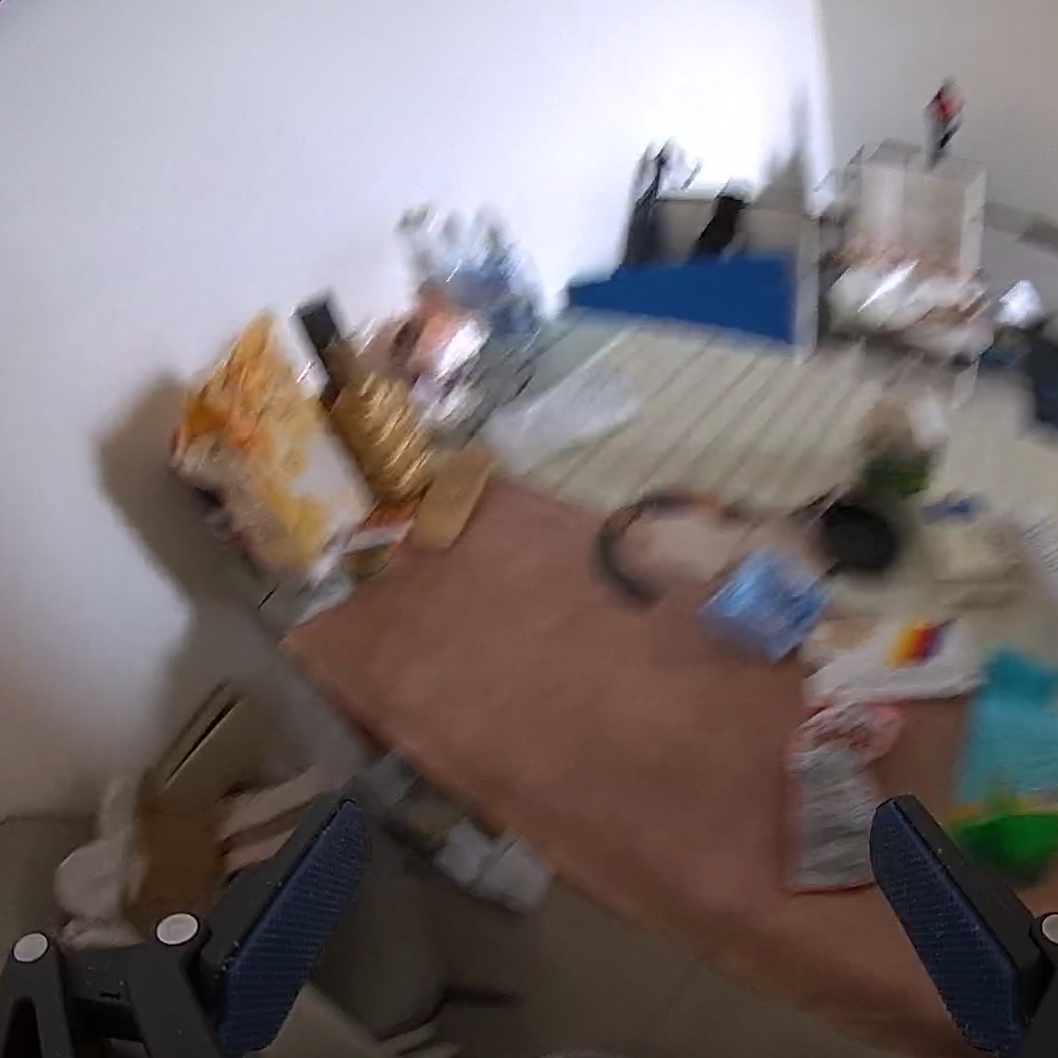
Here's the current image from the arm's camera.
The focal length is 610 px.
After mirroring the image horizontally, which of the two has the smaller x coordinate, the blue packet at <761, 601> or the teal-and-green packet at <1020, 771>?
the teal-and-green packet

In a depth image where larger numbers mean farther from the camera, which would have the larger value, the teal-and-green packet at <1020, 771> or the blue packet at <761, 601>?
the blue packet

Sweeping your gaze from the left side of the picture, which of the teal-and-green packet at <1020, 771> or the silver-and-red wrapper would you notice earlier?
the silver-and-red wrapper

